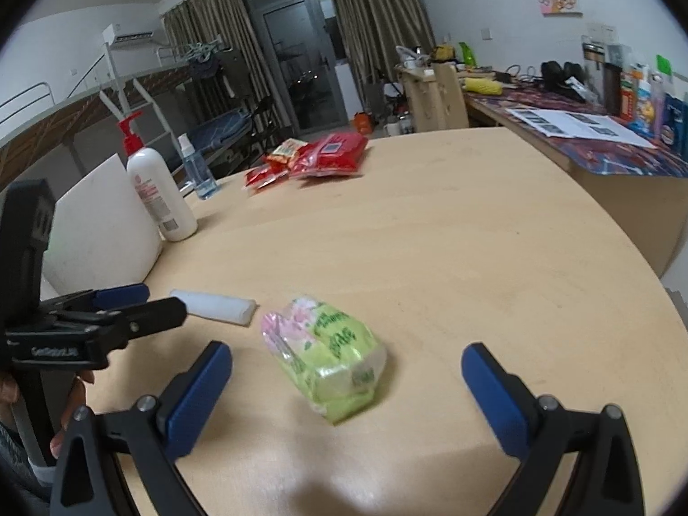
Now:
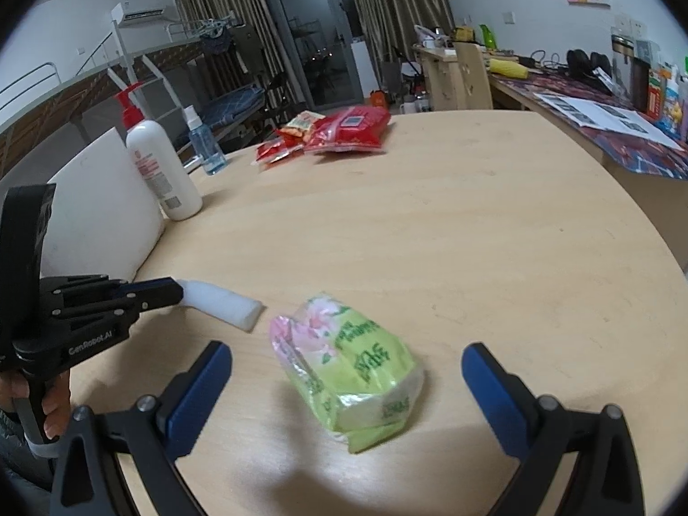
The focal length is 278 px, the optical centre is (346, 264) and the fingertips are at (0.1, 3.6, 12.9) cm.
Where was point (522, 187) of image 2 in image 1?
[484, 198]
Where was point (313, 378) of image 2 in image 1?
[296, 360]
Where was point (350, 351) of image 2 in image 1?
[325, 335]
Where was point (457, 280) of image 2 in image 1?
[420, 281]
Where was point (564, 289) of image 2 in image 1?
[519, 282]
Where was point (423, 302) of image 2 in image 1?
[390, 299]
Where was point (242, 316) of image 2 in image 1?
[238, 314]
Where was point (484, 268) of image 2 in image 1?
[444, 269]
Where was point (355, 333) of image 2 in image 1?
[329, 321]
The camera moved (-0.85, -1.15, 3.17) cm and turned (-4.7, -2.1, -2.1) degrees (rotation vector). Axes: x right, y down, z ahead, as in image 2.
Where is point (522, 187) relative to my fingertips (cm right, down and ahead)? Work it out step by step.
Match in image 1: (484, 198)
Lens distortion: too large to triangulate
Estimated depth ≈ 20.6 cm
Right of the camera ≈ 15.9 cm
Down from the camera ≈ -6.9 cm
From the fingertips = (right, down, depth) − fingertips = (15.9, -6.9, 20.6) − (0.1, 3.6, 12.9) = (15.8, -10.5, 7.7) cm
Would closing now pinch that exact spot? no
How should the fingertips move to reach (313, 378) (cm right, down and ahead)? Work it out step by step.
Match in image 1: (296, 360)
Lens distortion: small
Corrected for the turn = (296, 360) rotated by (4.7, 2.1, 2.1) degrees = (305, 333)
Parallax in y = 333 − 378 = -45 px
Pixels from centre = 333 − 264 = 69 px
Depth = (focal length × move down − pixels from centre × move ahead) ÷ parallax = (278 × (-1.15) − 69 × 3.17) ÷ (-45) = (-319.7 − 218.73) ÷ (-45) = -538.43 ÷ (-45) = 12.0 cm
Right of the camera ≈ -1.5 cm
Down from the camera ≈ 5.3 cm
From the fingertips = (right, down, depth) − fingertips = (-1.5, 5.3, 12.0) − (0.1, 3.6, 12.9) = (-1.6, 1.7, -0.9) cm
Would closing now pinch that exact spot? maybe
